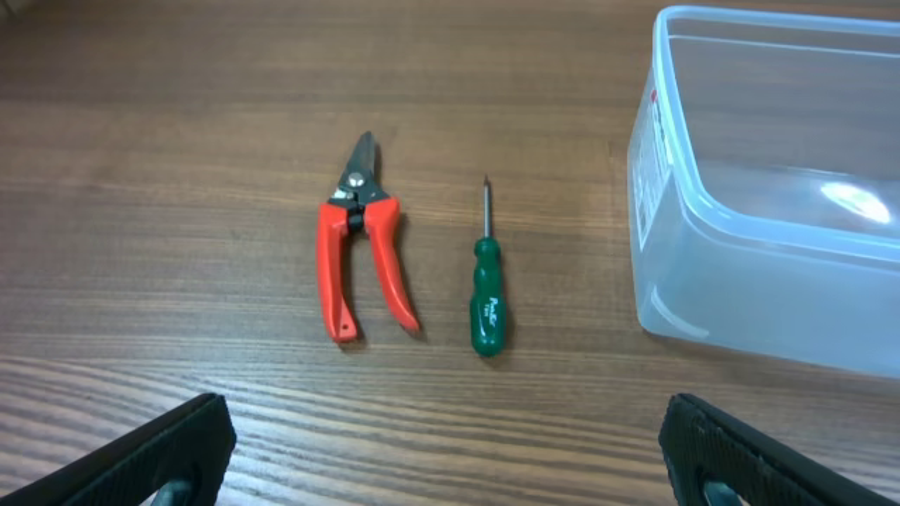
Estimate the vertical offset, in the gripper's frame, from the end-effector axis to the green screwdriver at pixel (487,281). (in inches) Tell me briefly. The gripper should go 1.9 in down.
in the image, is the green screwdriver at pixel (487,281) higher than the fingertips Yes.
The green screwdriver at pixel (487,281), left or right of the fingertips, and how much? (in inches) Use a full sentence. With respect to the gripper tips, the lateral displacement of the green screwdriver at pixel (487,281) is 0.8 in to the right.
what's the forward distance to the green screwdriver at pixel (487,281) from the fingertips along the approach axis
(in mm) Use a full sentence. Depth-wise, along the approach, the green screwdriver at pixel (487,281) lies in front of the fingers by 143 mm.
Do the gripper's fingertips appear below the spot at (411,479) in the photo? No.
